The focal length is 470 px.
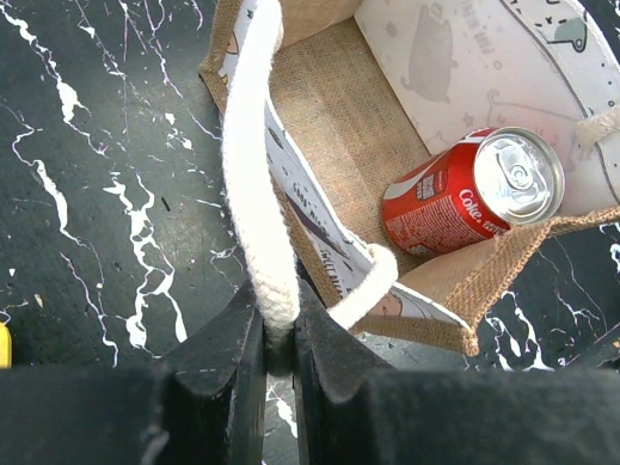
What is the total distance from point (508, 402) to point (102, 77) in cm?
34.2

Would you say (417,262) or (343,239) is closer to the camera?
(343,239)

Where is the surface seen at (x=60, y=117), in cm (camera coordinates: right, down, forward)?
(-16.7, -7.7, 30.2)

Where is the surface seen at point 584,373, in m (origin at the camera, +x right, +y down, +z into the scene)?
(0.020, 0.010, 0.035)

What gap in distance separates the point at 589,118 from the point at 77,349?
0.32 meters

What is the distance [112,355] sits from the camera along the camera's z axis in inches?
11.38

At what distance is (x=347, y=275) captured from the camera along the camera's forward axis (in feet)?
0.73

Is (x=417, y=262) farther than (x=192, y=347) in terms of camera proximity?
Yes

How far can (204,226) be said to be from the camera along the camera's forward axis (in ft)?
1.04

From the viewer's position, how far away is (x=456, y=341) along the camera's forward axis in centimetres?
18.9

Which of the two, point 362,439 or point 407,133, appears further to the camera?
point 407,133

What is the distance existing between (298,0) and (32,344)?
257 mm

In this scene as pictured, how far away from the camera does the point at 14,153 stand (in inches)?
11.45

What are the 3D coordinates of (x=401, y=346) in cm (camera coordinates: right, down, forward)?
(6.6, 8.1, 34.0)

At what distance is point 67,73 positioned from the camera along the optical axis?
307 mm

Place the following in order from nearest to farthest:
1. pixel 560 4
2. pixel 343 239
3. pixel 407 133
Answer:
1. pixel 343 239
2. pixel 560 4
3. pixel 407 133

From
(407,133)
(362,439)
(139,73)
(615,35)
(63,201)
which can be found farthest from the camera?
(615,35)

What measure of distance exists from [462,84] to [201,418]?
296 mm

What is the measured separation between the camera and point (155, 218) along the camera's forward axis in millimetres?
308

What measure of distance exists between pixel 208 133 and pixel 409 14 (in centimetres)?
15.5

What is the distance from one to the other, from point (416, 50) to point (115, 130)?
21.0 centimetres

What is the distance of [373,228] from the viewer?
0.34 meters

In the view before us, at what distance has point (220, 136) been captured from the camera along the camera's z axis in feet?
1.08
